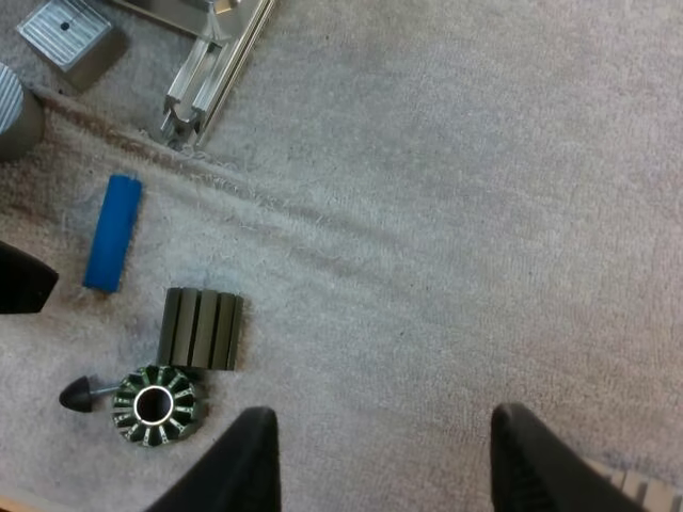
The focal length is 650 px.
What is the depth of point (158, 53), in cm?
39.6
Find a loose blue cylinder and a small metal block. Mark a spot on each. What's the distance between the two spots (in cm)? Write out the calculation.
Loose blue cylinder: pixel (112, 230), depth ≈ 35.8 cm
Small metal block: pixel (64, 32), depth ≈ 36.4 cm
Gap in the image plane ≈ 11.4 cm
Depth gap = 36.4 - 35.8 = 0.6 cm
Distance = sqrt(gap in the image plane^2 + depth gap^2) = sqrt(11.4^2 + 0.6^2) = 11.4 cm
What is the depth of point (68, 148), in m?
0.381
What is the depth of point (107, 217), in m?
0.360
